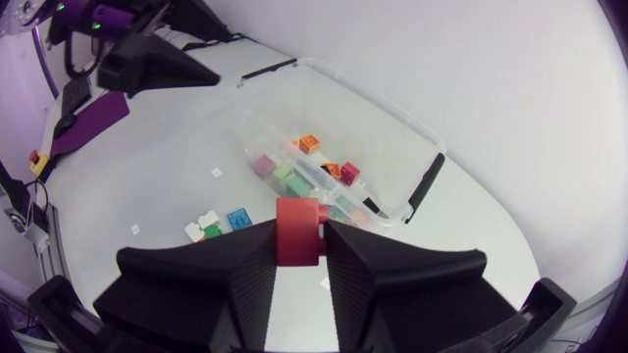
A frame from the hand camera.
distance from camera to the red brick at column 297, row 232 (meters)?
About 0.102 m.
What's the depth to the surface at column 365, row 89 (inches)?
About 13.0 in.
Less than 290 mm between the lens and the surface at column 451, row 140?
No.
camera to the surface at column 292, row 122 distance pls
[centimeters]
About 44.0 cm.
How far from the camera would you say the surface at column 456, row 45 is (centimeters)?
About 36.6 cm.
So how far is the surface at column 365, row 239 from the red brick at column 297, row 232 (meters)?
About 0.039 m.
